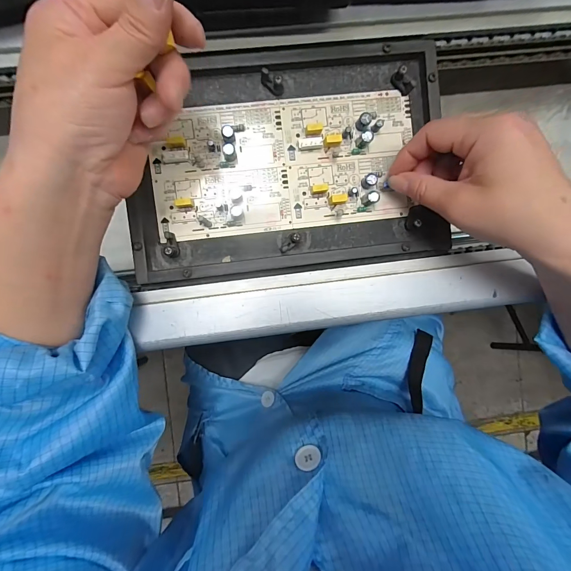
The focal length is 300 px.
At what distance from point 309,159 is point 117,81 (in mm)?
147

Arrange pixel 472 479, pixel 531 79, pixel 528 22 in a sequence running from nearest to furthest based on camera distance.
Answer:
1. pixel 472 479
2. pixel 528 22
3. pixel 531 79

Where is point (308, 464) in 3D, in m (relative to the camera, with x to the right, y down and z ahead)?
(0.017, 0.133, 0.234)

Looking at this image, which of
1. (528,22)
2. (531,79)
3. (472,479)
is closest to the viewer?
(472,479)

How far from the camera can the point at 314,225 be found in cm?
25.3

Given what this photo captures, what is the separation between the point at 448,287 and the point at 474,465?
12.6 centimetres

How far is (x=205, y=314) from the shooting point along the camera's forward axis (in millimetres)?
242

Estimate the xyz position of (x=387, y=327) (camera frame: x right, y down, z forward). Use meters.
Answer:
(0.149, 0.060, 0.452)

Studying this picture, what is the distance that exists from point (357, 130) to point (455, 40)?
4.57 inches

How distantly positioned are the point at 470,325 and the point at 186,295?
1146 millimetres

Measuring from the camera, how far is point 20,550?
0.179m

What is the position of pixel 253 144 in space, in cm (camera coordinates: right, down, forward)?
(-2.6, -11.6, 24.3)

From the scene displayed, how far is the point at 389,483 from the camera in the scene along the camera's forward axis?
22.5 centimetres

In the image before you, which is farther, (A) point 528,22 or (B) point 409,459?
(A) point 528,22

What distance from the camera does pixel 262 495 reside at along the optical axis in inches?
8.54

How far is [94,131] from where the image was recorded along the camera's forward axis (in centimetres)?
14.4

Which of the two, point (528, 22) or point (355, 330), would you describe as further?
point (355, 330)

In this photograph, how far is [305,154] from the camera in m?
0.247

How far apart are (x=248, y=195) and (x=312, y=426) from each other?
0.651 feet

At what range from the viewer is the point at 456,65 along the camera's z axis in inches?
11.19

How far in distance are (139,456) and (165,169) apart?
0.748 ft

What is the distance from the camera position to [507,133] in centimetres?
17.3

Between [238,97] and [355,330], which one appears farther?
[355,330]
